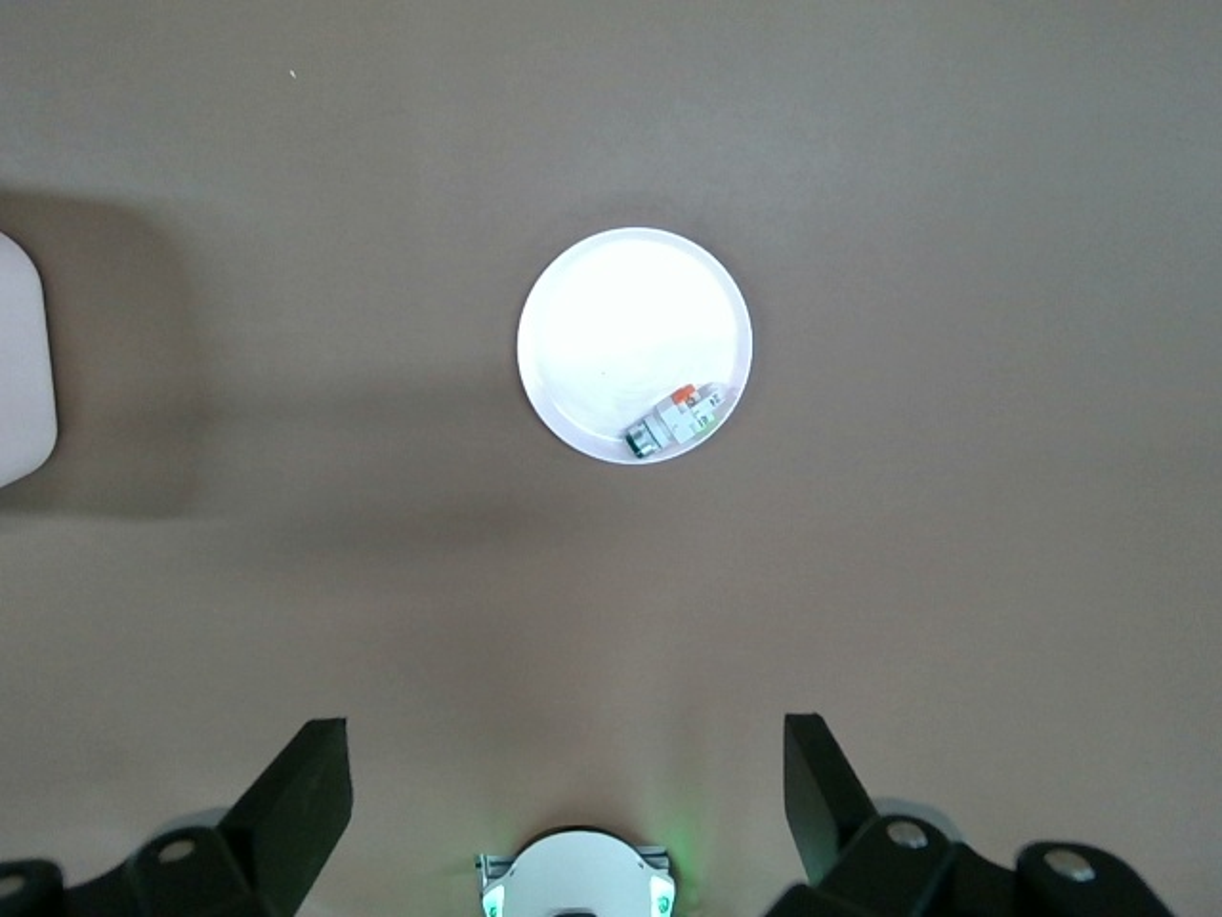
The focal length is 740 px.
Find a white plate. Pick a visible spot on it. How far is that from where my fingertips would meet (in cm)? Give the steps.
Where the fingertips would meet: at (566, 730), depth ≈ 16.4 cm
White plate: at (634, 316), depth ≈ 58.7 cm
Forward = object depth - fingertip depth = 58.7 - 16.4 = 42.3 cm
Right of the fingertips ≈ 2.6 cm
Down from the fingertips ≈ -17.5 cm
Total distance = √(forward² + right² + down²) = √(42.3² + 2.6² + (-17.5)²) = 45.9 cm
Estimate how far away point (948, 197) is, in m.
0.575
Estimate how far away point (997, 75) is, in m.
0.553
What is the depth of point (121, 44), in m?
0.531
